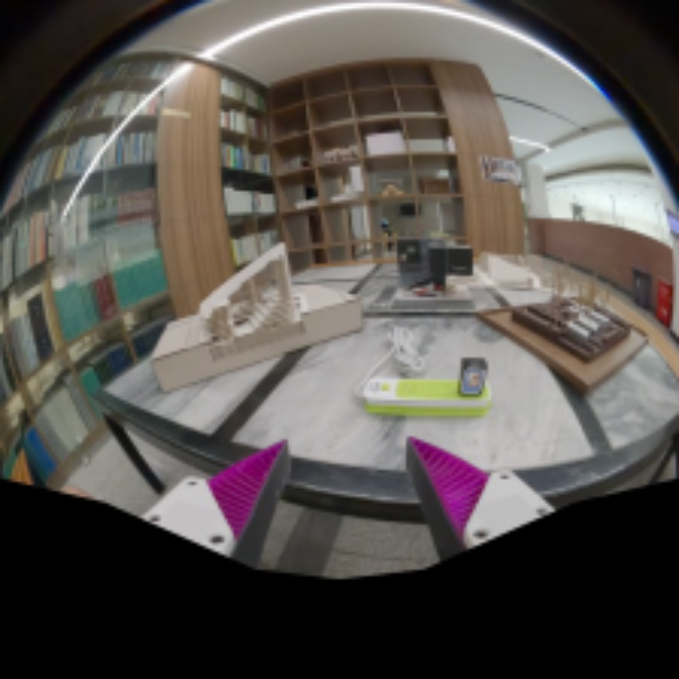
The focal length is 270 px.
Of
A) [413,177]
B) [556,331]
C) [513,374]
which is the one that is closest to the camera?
[513,374]

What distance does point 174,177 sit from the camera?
1.425m

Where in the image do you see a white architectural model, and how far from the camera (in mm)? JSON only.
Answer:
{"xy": [237, 313], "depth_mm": 676}

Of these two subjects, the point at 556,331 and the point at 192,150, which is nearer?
the point at 556,331

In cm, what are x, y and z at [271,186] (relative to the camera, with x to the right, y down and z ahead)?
(-87.4, -193.8, 289.5)

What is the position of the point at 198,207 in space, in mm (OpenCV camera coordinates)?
(-1142, -1059, 1723)

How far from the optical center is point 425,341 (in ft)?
1.999

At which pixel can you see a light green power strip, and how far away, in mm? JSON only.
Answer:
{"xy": [419, 395], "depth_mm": 374}

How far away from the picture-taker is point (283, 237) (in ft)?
9.938

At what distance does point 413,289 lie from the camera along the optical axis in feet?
3.212

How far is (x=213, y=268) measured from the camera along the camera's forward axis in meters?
1.972

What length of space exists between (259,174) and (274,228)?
729mm

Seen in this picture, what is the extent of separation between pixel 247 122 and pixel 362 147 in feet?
4.836

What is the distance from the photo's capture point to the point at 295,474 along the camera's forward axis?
0.297 m

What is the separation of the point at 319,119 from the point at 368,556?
4100 millimetres

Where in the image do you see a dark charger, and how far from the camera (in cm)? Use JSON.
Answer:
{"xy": [471, 377], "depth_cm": 33.8}

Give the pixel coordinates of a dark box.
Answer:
(428, 271)

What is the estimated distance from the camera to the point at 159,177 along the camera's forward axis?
4.247 ft

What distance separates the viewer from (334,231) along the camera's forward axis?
3.301 metres

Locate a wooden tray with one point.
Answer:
[571, 322]

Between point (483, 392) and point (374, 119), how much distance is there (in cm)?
325.7

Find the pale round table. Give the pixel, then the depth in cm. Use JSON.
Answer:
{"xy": [289, 401], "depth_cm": 44.8}
